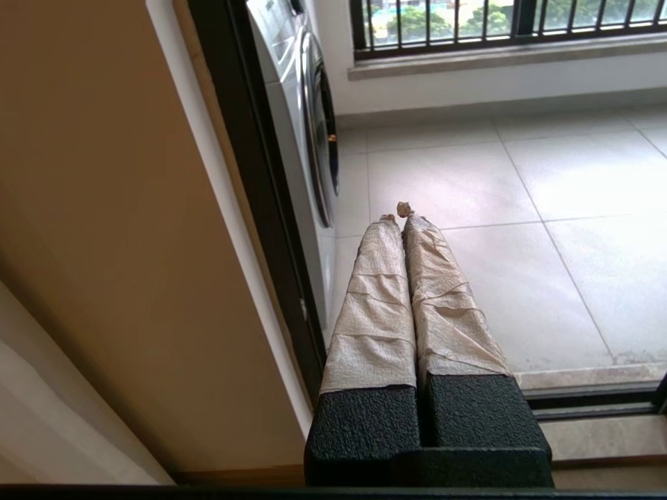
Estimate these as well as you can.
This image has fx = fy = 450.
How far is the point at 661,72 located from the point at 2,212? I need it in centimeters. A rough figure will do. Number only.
246

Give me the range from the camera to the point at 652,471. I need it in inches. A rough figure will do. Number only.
35

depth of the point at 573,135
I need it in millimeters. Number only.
1788

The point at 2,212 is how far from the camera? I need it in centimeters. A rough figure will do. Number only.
55

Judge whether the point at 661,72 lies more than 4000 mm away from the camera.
nope

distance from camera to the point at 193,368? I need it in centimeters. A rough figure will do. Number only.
77

